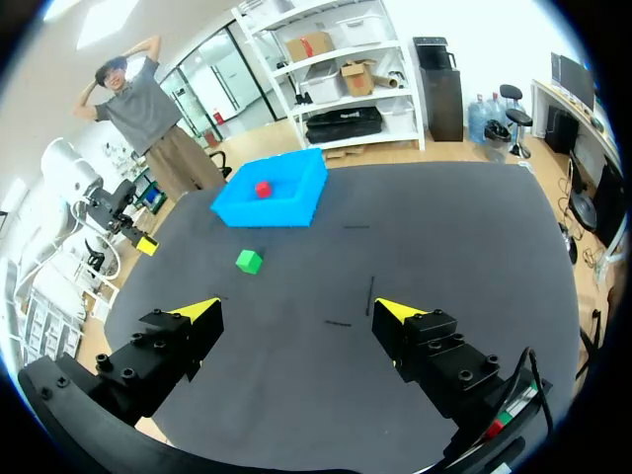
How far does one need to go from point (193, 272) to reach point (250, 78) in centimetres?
383.6

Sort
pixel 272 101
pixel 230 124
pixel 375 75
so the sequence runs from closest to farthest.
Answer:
pixel 375 75 → pixel 272 101 → pixel 230 124

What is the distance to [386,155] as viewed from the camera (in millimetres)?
1618

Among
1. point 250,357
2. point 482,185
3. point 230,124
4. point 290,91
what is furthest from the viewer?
point 230,124

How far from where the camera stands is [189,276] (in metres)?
0.432

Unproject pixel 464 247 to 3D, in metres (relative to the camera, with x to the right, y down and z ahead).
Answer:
(0.233, 0.025, 0.239)

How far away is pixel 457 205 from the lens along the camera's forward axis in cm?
28.6

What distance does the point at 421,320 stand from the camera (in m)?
0.071

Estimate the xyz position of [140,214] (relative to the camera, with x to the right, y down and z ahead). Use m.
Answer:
(-2.750, -0.263, 2.708)

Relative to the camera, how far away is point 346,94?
145.0cm

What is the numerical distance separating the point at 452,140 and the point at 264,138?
8.414 ft

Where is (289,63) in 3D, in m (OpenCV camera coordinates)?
(-0.123, -1.365, 1.307)

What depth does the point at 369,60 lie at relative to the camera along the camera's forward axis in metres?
1.263

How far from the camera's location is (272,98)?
3133 millimetres

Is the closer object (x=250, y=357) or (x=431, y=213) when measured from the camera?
(x=250, y=357)

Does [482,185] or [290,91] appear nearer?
[482,185]

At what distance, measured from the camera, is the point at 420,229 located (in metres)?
0.293

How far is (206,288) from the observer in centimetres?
39.0

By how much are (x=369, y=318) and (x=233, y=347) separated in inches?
8.30

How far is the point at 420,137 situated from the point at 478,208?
1.540 meters

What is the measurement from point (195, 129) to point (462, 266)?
4874 millimetres

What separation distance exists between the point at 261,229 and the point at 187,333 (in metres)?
0.376
